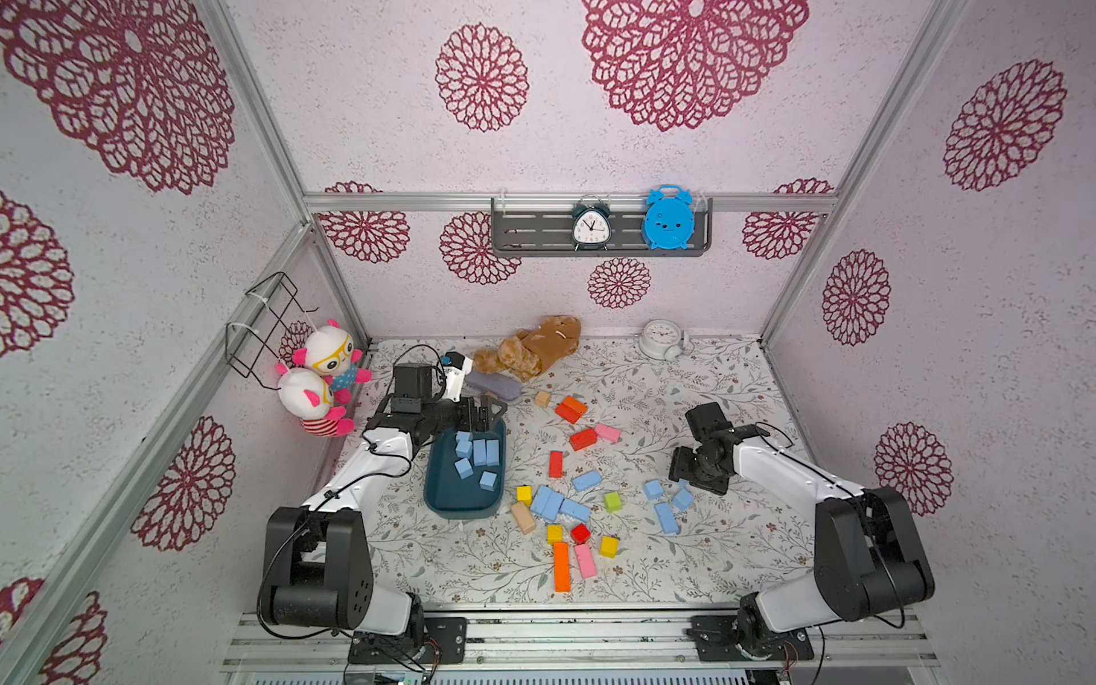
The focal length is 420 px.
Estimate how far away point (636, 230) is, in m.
0.953
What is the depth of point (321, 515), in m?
0.458
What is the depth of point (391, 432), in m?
0.609
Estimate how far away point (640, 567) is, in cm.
84.1
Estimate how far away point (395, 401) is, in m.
0.690
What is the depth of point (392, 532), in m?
0.884
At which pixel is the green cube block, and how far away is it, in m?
(613, 500), 0.904 m
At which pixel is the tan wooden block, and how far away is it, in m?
(522, 513), 0.889 m
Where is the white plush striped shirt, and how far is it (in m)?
(304, 395), 0.843 m
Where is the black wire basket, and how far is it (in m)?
(264, 315), 0.801 m
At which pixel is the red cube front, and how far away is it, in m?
(580, 534), 0.867 m
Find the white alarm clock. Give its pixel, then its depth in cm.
(661, 338), 119.9 cm
